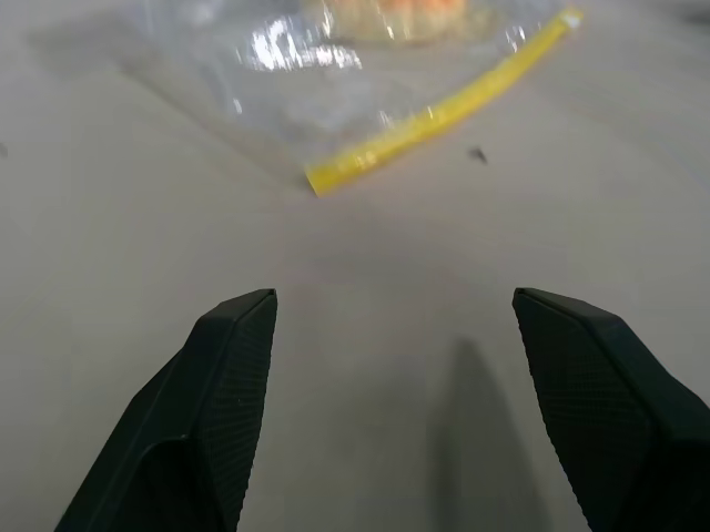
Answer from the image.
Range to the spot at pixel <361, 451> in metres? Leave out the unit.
0.091
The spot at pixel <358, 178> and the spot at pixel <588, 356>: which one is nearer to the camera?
spot at pixel <588, 356>
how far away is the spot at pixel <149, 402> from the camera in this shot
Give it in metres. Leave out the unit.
0.063
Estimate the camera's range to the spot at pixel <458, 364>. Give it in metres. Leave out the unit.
0.105
